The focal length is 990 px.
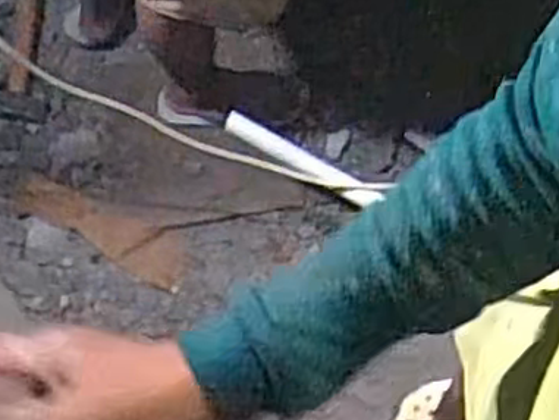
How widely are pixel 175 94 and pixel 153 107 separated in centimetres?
4.5

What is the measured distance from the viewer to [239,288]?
157.9cm

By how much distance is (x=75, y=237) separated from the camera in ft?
5.37

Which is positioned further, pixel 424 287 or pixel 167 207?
pixel 167 207

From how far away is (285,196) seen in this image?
158.2 cm

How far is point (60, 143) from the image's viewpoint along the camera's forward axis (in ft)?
5.55

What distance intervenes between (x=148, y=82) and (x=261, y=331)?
125.9 centimetres

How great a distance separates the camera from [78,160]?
1.68 meters

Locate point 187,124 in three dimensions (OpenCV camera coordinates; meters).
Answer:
(-0.150, -0.140, 1.630)

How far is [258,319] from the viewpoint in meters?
0.49

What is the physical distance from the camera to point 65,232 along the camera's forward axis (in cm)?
164.5

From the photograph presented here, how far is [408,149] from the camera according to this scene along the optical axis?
1602 millimetres

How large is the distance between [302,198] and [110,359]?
1073 millimetres

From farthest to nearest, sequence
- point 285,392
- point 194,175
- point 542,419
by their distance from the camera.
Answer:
point 194,175
point 285,392
point 542,419

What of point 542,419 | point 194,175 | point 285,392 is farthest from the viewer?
point 194,175

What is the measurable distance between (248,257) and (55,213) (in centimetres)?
33.1

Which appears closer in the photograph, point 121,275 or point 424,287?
point 424,287

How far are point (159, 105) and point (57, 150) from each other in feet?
0.60

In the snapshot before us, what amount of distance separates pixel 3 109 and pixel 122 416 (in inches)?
51.08

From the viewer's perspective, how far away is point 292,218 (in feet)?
5.19

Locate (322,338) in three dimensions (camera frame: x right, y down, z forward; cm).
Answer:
(2.1, 6.4, 49.6)

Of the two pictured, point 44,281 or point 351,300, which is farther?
point 44,281

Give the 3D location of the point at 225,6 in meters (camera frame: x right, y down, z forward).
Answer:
(-0.071, -0.267, 1.310)
